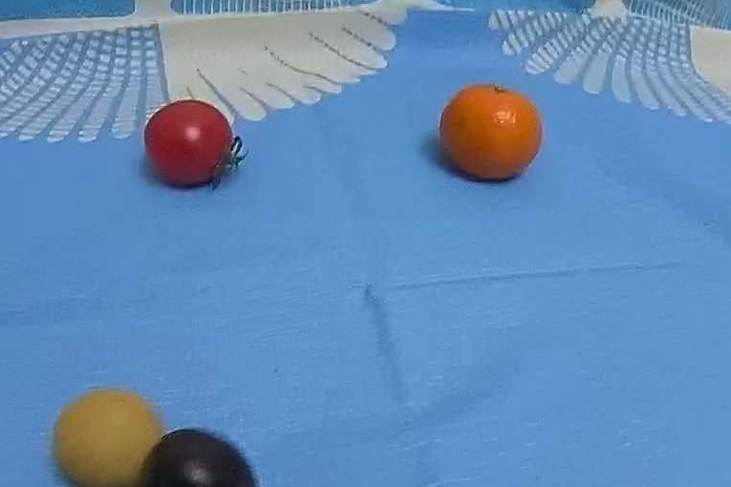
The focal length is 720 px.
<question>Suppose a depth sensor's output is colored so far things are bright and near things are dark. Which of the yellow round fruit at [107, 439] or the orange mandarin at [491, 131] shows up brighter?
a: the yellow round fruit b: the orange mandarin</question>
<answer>b</answer>
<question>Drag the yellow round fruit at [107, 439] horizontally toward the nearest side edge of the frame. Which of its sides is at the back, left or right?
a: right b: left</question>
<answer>a</answer>
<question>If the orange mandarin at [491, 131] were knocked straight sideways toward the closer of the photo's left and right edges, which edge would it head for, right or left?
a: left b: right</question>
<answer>b</answer>
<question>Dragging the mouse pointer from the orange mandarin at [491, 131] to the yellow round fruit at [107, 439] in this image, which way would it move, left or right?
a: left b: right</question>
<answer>a</answer>
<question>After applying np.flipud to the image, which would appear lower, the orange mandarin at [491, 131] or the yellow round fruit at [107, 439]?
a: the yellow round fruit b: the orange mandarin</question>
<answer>b</answer>
